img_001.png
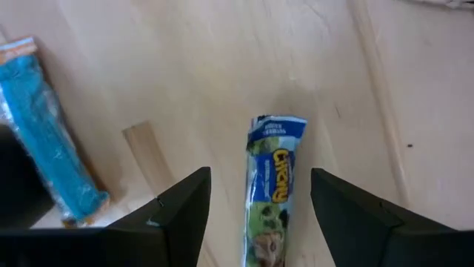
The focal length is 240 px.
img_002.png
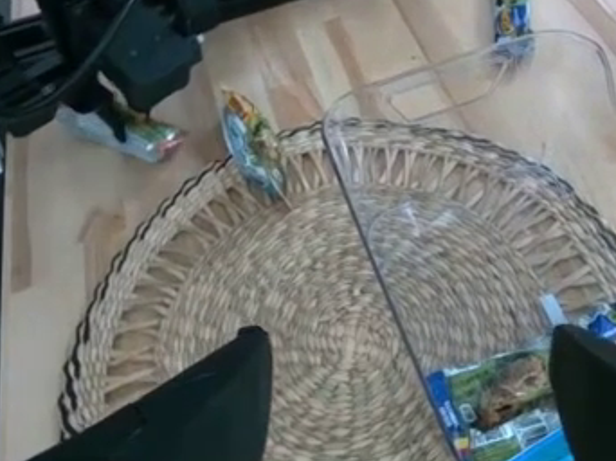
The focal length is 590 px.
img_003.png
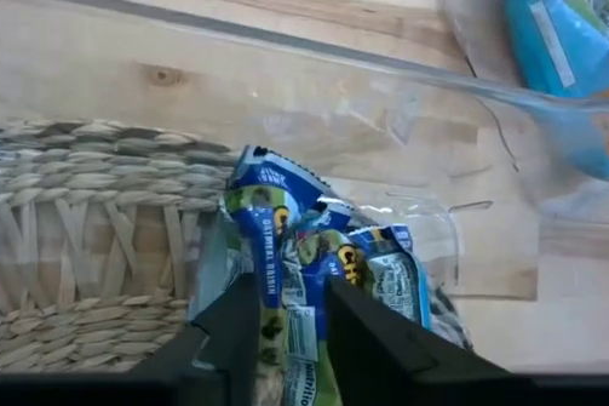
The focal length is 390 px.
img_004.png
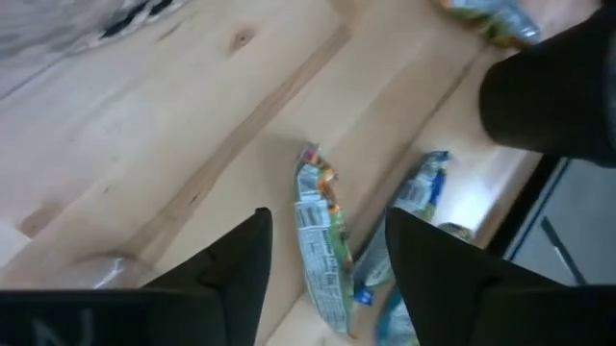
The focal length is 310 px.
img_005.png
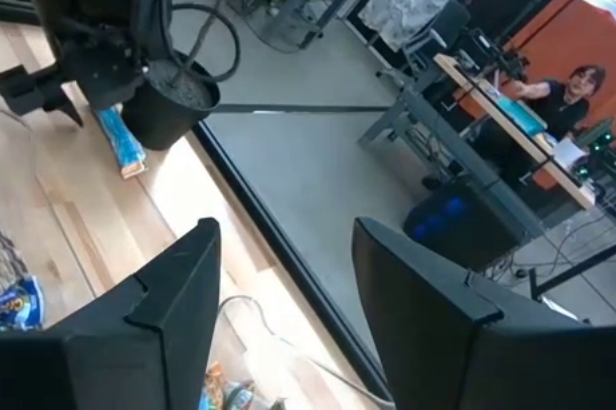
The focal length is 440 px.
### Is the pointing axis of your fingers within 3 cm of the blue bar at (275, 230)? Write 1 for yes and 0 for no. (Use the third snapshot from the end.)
1

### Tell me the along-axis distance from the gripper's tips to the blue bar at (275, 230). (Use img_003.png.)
1.5 cm.

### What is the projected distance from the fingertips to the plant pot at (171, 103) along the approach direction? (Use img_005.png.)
41.2 cm.

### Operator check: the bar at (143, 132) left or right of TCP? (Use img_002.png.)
Left.

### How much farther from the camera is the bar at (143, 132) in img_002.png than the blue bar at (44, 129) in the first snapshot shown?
31.5 cm.

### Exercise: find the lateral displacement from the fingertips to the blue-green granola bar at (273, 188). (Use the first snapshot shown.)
0.9 cm right.

